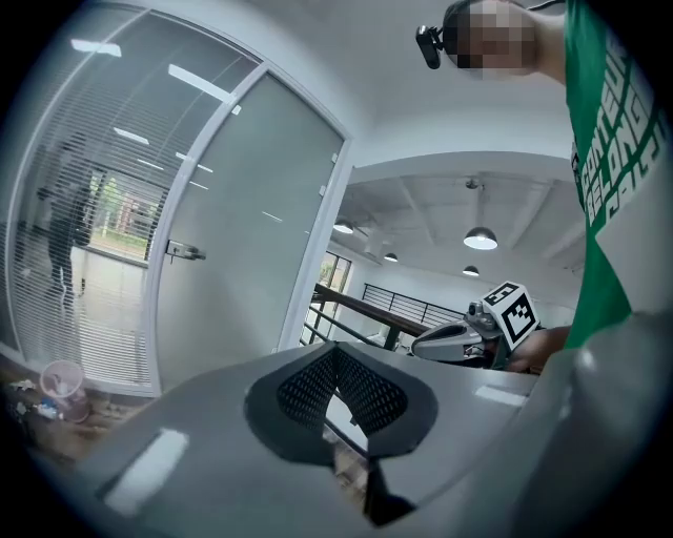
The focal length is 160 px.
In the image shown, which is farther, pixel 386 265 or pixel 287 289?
pixel 386 265

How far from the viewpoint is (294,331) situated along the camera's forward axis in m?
1.228

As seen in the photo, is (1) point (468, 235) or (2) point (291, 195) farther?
(1) point (468, 235)

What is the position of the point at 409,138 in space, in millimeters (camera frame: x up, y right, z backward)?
(1089, 626, -1073)

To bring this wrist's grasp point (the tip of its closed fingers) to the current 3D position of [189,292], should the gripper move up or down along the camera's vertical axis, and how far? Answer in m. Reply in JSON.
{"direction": "down", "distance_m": 0.102}

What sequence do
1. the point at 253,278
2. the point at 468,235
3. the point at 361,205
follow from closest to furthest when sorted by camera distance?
the point at 253,278
the point at 468,235
the point at 361,205

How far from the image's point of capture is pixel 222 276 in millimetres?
832

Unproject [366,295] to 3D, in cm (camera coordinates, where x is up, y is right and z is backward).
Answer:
(-143.1, 140.3, -724.2)

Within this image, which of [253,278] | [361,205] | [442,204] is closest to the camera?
[253,278]

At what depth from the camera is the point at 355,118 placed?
1243 mm

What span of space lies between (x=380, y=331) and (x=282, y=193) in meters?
7.095

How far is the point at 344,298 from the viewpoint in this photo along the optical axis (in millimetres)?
1169

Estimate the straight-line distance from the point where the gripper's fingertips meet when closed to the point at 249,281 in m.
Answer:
1.027

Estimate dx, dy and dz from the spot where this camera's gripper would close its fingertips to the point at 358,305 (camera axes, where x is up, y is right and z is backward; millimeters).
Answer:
(-226, 143, -968)

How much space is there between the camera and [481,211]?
298.2cm

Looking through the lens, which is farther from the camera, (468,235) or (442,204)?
(442,204)

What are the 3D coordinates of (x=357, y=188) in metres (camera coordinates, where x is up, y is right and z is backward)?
(2.045, 0.551, -3.974)

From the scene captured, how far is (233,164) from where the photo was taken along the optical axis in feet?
2.417

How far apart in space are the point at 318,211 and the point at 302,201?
16.5cm

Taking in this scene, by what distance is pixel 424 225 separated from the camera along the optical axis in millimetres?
4432

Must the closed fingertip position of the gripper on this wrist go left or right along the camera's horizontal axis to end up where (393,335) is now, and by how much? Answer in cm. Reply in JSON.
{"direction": "right", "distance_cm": 35.0}

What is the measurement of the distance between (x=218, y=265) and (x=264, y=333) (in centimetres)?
61.1

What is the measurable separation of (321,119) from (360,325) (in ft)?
23.286

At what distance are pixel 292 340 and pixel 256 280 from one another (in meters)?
0.612

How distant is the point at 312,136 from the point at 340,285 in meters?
6.108

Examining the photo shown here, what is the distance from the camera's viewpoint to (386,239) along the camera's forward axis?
198.36 inches

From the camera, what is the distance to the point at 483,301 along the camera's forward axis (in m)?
0.200
